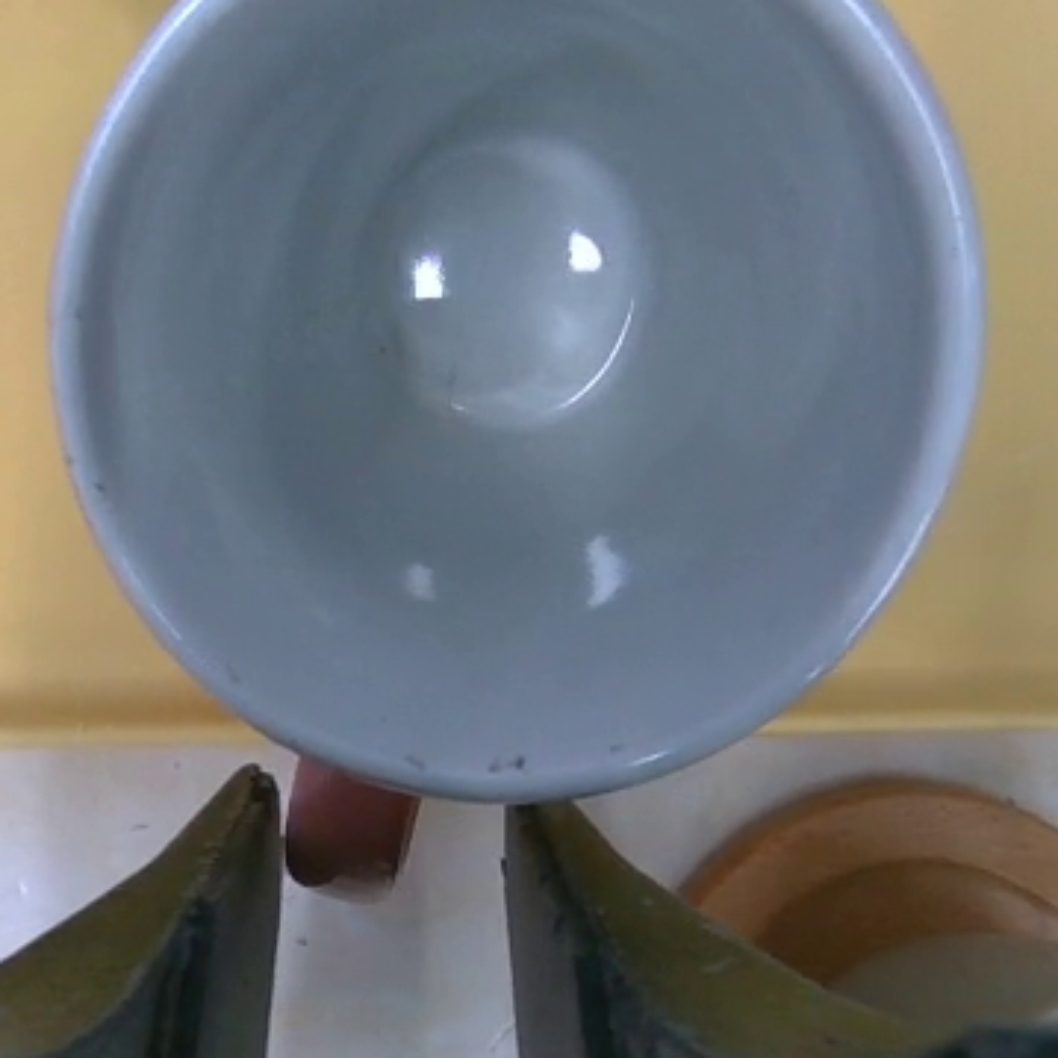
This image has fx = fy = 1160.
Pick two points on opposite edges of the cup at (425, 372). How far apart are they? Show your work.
Actual size ≈ 8.0 cm
Opposite edges: (57, 372), (976, 372)
Size in pixels = 976 − 57 = 919 px
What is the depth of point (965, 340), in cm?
9.9
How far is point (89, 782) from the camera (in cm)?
16.7
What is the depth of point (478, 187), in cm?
13.8
